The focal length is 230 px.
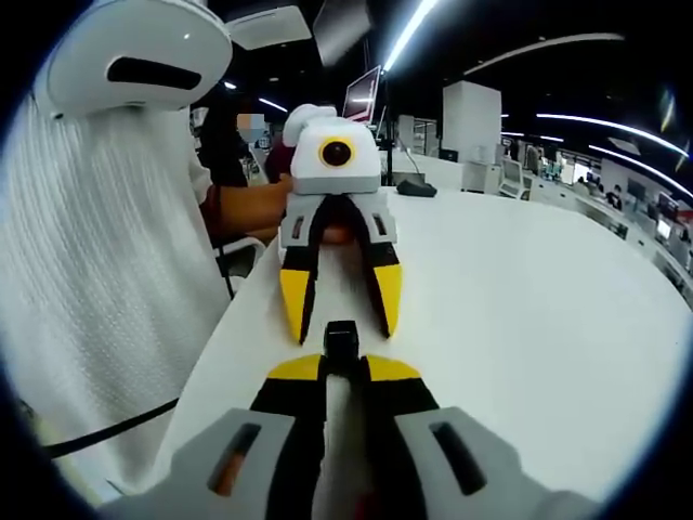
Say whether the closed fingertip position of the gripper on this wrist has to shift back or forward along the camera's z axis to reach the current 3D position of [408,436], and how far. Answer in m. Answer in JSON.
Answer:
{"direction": "back", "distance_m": 0.080}

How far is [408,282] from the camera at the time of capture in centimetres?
20.8

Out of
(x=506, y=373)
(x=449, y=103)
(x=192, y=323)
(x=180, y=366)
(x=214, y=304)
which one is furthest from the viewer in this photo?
(x=449, y=103)

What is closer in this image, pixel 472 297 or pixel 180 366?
pixel 180 366

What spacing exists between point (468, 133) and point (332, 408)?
4.97 meters

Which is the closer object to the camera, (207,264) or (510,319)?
(510,319)

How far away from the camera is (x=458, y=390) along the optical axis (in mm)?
106

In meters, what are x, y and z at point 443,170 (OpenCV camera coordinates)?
(0.895, -0.817, 1.846)

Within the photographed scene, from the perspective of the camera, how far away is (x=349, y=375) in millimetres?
120

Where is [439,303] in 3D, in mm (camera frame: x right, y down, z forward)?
(79, 38, 179)

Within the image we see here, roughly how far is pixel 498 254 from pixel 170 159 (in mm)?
409

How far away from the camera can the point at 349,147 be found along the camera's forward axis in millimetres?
163

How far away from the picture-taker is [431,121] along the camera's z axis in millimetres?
4831

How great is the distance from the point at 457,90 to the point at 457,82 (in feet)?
0.65

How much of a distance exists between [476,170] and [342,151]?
4593 mm

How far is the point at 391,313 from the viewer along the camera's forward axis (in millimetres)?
146

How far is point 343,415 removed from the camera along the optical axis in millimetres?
97

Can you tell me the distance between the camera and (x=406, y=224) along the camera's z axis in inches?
13.49

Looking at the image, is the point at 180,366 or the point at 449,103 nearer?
the point at 180,366

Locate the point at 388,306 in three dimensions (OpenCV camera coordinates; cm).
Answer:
(2.8, 3.1, 14.6)

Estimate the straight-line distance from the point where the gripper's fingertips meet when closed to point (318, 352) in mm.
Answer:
30

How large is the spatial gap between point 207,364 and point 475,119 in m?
5.14

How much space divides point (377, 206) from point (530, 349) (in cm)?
17.5

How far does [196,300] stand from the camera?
186 mm

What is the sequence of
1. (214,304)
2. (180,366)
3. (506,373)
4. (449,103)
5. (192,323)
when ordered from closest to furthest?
(506,373)
(180,366)
(192,323)
(214,304)
(449,103)

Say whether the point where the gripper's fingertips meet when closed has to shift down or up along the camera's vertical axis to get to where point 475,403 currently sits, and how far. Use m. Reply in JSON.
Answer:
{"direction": "down", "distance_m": 0.029}

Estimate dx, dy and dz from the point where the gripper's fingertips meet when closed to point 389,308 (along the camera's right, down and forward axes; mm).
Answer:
(17, -23, 18)
